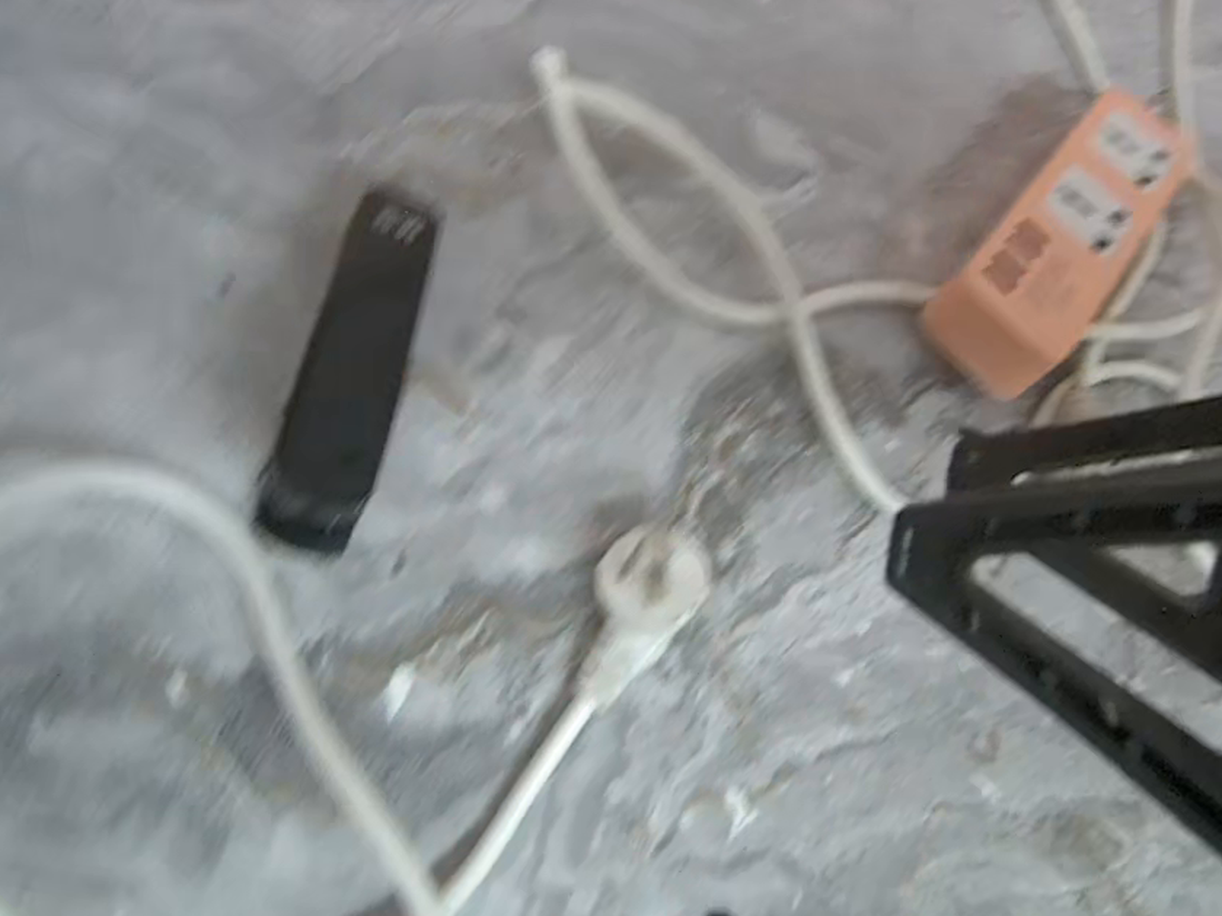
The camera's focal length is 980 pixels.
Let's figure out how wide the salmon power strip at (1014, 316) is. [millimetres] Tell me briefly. In reality, the salmon power strip at (1014, 316) is 51 millimeters wide.
